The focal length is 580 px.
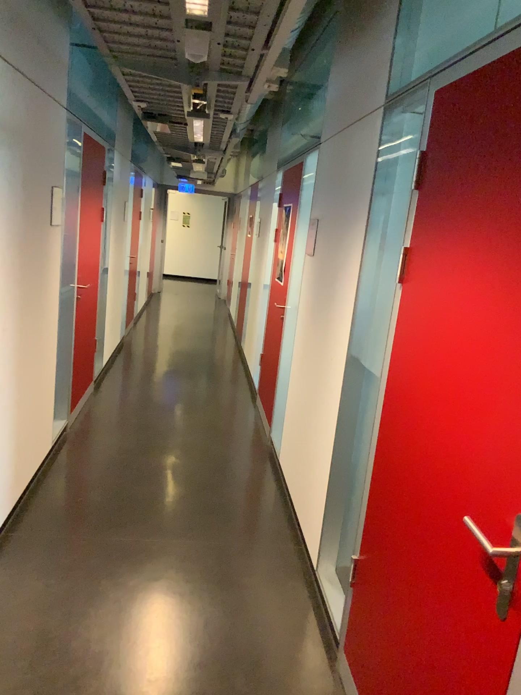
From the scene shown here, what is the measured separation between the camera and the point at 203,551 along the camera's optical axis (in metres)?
2.88

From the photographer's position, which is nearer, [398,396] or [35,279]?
[398,396]

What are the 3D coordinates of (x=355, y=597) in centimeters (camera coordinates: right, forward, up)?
(35, 212, -94)

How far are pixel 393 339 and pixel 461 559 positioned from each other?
78 cm

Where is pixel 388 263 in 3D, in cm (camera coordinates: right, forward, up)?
(54, 241, 32)

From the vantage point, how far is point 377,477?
2.04m

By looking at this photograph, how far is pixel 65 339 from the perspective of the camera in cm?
384

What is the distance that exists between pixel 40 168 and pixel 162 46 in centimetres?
86

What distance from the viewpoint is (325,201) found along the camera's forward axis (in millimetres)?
3158

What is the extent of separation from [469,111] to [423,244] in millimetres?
408

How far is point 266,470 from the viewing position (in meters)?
3.92

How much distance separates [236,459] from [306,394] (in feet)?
3.28

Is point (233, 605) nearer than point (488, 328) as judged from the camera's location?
No

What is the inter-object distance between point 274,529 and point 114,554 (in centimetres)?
87

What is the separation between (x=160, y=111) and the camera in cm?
386

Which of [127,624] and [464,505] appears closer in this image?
[464,505]

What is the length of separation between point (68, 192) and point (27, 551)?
6.42ft

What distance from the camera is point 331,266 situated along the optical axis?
3105 mm

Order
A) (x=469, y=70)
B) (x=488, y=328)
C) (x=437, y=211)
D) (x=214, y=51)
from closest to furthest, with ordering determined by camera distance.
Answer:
(x=488, y=328) < (x=469, y=70) < (x=437, y=211) < (x=214, y=51)

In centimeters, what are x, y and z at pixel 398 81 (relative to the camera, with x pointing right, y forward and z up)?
(56, 231, 103)

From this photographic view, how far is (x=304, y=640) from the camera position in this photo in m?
2.33

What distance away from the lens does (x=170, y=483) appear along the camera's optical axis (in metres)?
3.56

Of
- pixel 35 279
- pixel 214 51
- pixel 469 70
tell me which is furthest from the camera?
pixel 35 279
